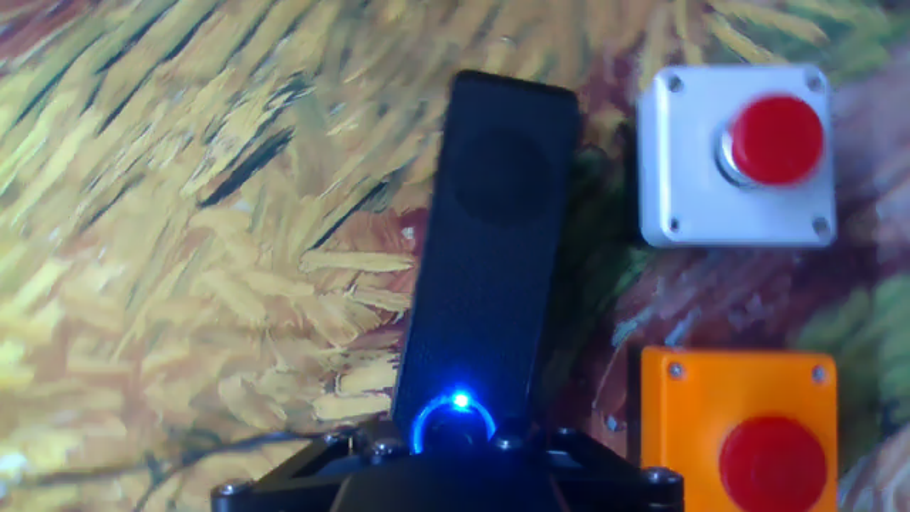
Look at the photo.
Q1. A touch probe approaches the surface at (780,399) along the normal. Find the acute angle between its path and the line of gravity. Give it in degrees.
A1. 6

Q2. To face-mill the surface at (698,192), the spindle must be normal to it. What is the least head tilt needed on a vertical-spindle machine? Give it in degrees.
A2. 2

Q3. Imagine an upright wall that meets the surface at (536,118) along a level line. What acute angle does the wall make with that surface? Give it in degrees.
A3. 87

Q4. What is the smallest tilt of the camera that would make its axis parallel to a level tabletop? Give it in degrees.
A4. 87

